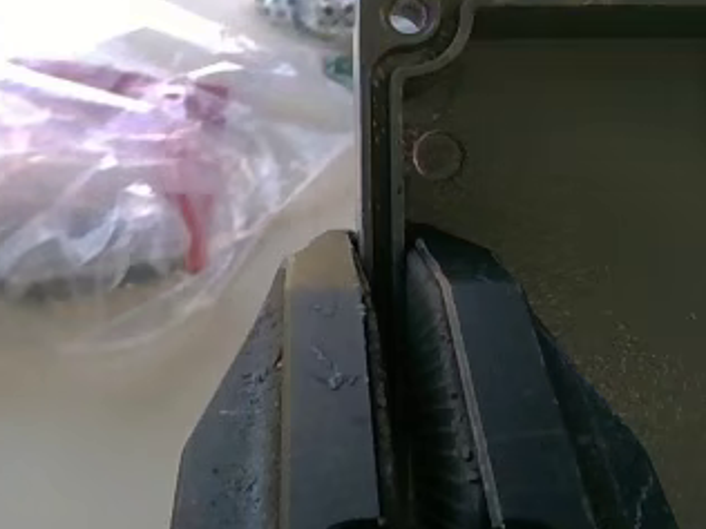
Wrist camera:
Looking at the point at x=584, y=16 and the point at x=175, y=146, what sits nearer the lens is the point at x=584, y=16.
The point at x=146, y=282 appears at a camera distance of 29.5 centimeters.
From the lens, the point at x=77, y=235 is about 28.8 centimeters away.
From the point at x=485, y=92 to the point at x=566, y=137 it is 1.2 centimeters.
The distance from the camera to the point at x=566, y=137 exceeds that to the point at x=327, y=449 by 4.5 centimeters.
